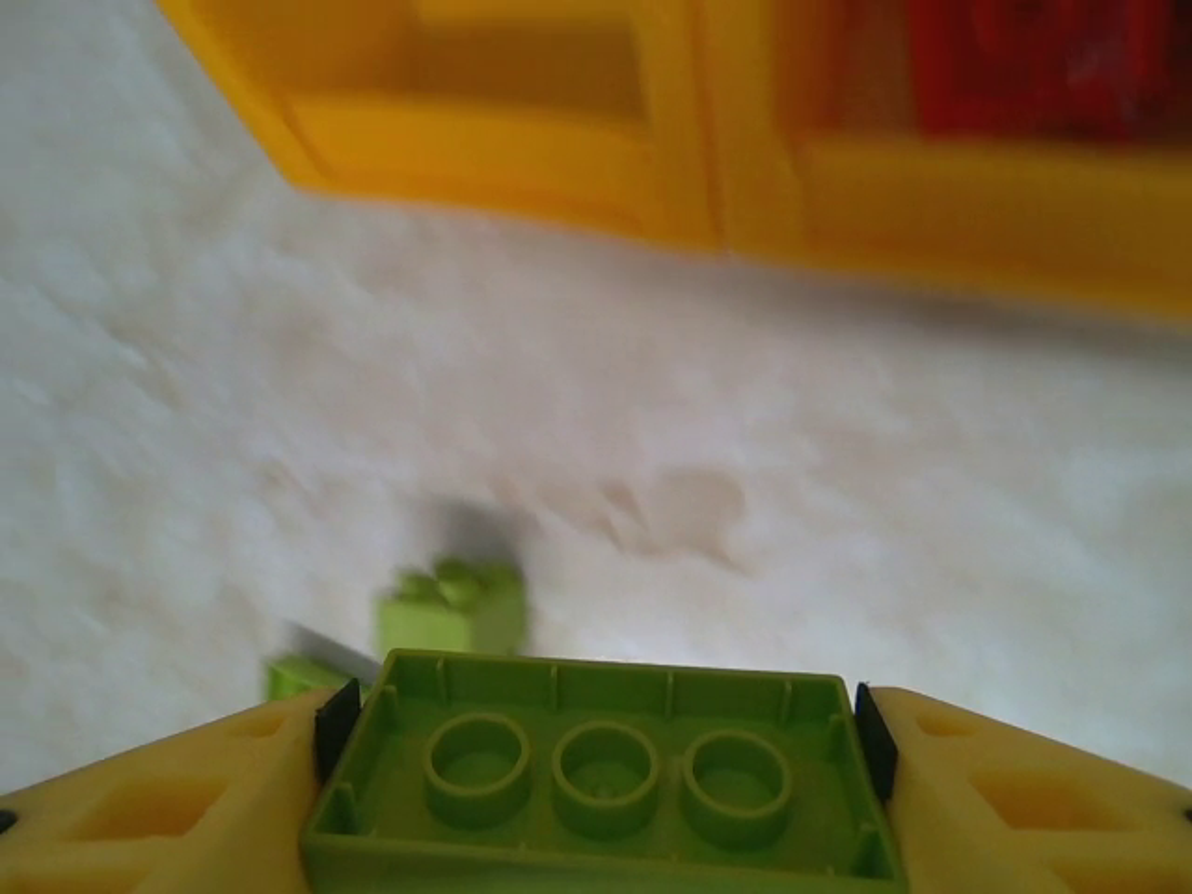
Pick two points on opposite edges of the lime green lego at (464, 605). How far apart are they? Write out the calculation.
Actual span ≈ 4.1 cm
Endpoints: (378, 607), (525, 605)
Span in the image = √((525 - 378)² + (607 - 605)²) = 147 px
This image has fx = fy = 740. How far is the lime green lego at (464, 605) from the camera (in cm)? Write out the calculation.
Depth = focal length · actual span / span in the image = 740 · 4.1 / 147 = 20.6 cm
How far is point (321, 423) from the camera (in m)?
0.243
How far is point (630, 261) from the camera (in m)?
0.189
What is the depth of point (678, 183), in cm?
13.6
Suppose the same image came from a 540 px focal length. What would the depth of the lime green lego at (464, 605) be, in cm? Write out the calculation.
Depth = focal length · actual span / span in the image = 540 · 4.1 / 147 = 15.1 cm
